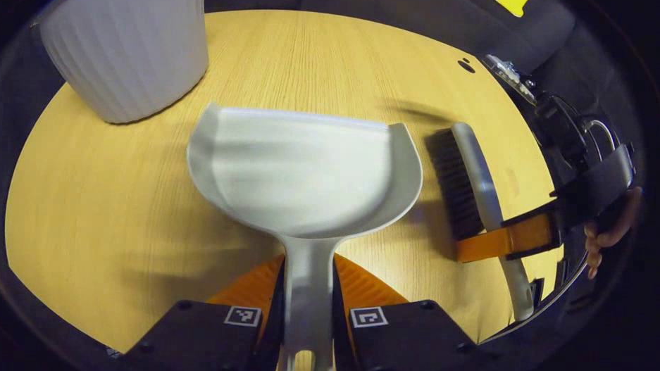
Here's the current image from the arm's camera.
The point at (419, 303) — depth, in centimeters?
7.7cm.
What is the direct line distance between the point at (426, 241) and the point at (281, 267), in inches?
5.8in.
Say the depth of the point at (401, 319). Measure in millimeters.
68mm.
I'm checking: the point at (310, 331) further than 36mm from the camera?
Yep.
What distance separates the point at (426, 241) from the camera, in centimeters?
20.2cm.
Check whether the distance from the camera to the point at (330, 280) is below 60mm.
Nope.
